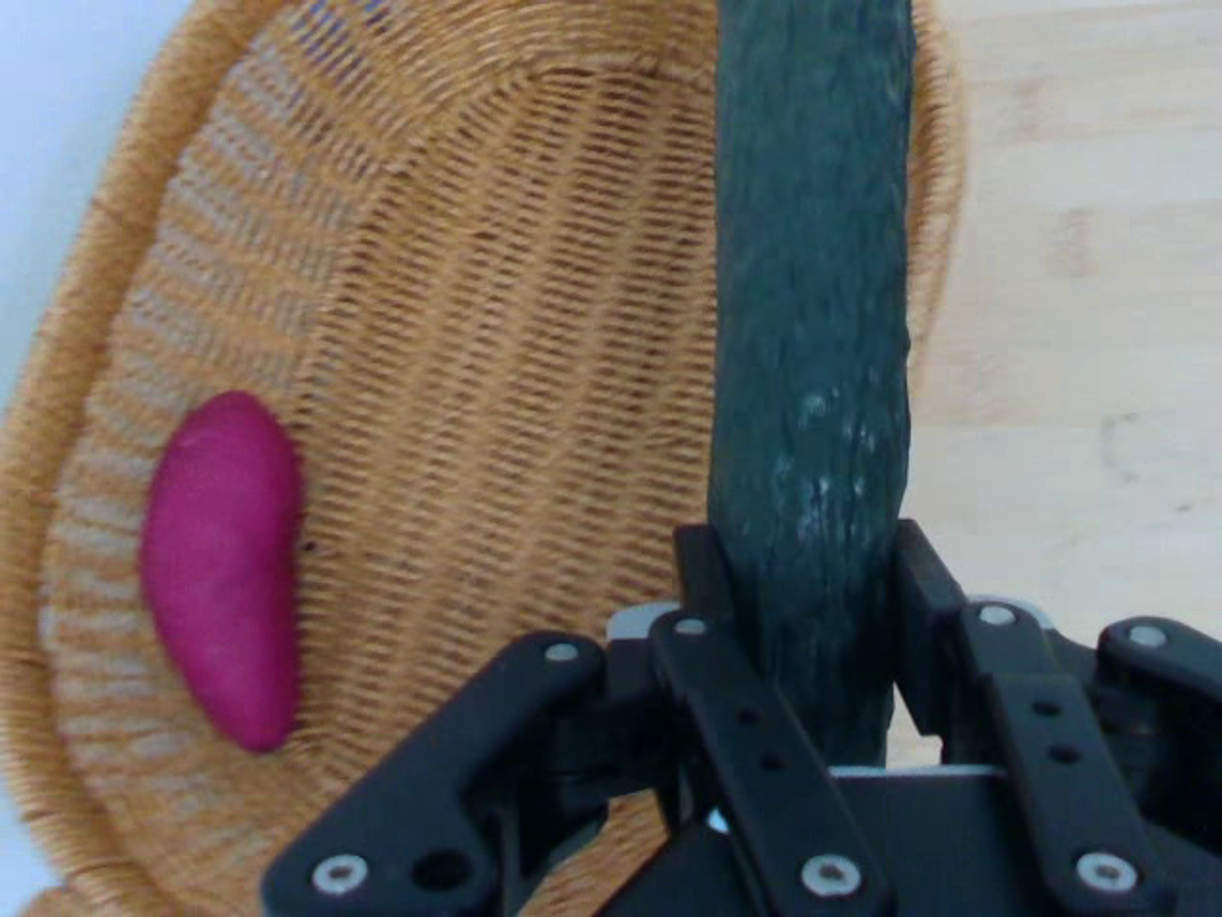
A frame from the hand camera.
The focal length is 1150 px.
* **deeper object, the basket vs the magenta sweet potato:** The basket
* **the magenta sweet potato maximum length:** 105 mm
